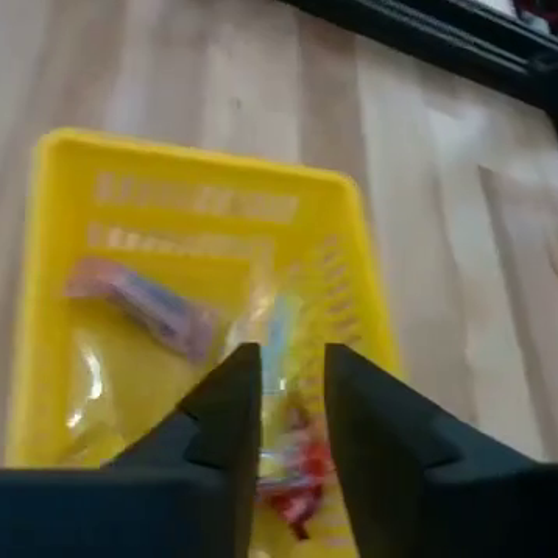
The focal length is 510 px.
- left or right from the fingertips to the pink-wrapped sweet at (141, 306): left
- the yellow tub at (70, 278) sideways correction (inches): 2.9 left
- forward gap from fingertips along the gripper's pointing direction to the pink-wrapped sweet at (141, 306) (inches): 2.9
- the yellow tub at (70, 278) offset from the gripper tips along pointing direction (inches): 2.7
